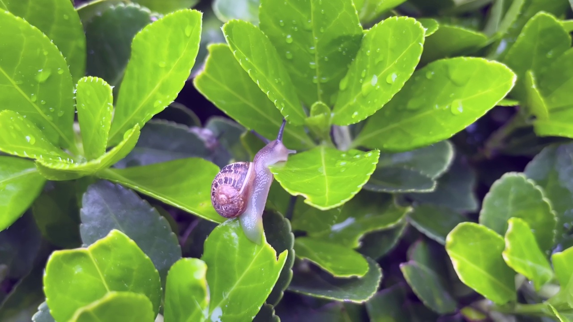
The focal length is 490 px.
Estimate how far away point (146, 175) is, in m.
0.164
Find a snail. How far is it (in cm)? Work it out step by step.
Pixel: (249, 186)
Endpoints: (233, 217), (283, 118)
Span in pixels = sqrt((283 - 233)^2 + (217 - 118)^2) = 111 px
Real span: about 3.8 cm
Distance from the camera = focal length * real span / span in pixels = 490 * 3.8 / 111 = 16.8 cm
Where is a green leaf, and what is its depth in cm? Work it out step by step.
Pixel: (438, 103)
Endpoints: (353, 146), (506, 67)
Span in pixels = sqrt((506 - 353)^2 + (146 - 67)^2) = 172 px
Real span: about 5.4 cm
Distance from the camera = focal length * real span / span in pixels = 490 * 5.4 / 172 = 15.4 cm
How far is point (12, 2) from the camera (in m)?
0.156
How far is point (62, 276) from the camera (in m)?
0.132
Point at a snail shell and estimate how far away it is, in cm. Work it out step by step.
Pixel: (232, 189)
Endpoints: (222, 215), (242, 162)
Span in pixels = sqrt((242 - 222)^2 + (215 - 162)^2) = 57 px
Real span: about 1.9 cm
Distance from the camera = focal length * real span / span in pixels = 490 * 1.9 / 57 = 16.3 cm
